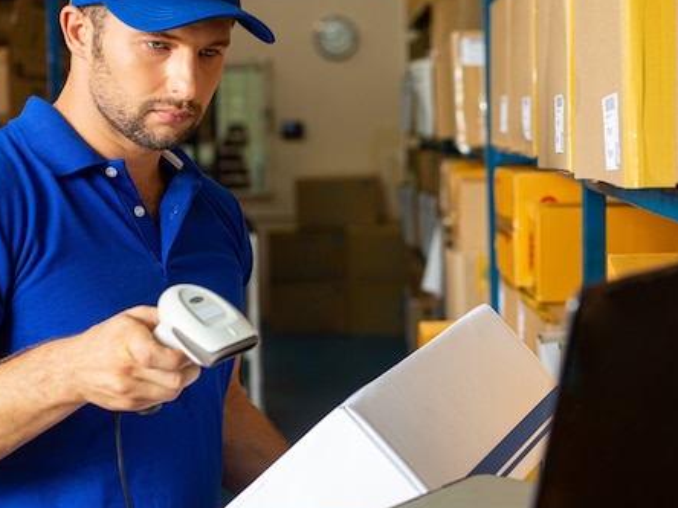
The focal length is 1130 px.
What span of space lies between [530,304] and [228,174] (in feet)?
20.5

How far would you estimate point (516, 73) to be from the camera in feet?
8.10

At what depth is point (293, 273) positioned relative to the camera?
26.1ft

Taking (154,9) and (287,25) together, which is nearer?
(154,9)

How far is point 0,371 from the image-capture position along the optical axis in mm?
1378

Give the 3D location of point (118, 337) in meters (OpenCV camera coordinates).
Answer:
(-0.23, 0.09, 1.20)

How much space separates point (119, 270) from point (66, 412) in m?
0.28

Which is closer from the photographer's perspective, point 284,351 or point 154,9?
point 154,9

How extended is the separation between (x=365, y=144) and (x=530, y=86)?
6518 mm

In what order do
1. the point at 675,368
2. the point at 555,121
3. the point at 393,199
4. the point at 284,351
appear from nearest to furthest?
the point at 675,368, the point at 555,121, the point at 284,351, the point at 393,199

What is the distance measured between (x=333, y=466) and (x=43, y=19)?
165 inches

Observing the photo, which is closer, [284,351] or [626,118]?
[626,118]

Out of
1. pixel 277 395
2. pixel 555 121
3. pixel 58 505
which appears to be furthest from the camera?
pixel 277 395

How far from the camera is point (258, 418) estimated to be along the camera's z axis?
1974 millimetres

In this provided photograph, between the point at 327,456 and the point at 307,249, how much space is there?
6779 millimetres

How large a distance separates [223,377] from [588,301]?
3.91 feet

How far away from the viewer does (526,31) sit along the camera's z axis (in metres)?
2.26

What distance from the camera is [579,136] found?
1604mm

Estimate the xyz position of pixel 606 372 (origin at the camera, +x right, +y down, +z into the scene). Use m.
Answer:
(0.17, 0.08, 0.71)

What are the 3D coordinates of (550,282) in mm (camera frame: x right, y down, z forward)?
(458, 63, 2432)

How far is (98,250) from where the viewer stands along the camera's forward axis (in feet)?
5.20

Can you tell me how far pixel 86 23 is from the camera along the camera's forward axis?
5.56 feet

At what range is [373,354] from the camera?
23.4ft
